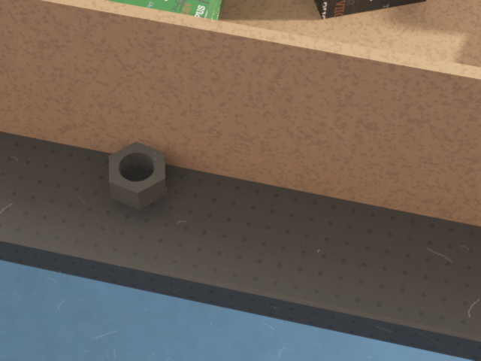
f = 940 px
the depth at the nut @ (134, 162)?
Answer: 55.6 centimeters
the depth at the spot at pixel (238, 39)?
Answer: 46.5 centimeters
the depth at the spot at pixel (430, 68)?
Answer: 45.2 centimeters
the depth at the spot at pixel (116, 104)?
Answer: 52.9 centimeters
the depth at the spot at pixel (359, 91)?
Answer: 47.5 centimeters
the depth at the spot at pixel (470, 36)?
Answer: 62.7 centimeters
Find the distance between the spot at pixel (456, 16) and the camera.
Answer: 63.8 centimeters
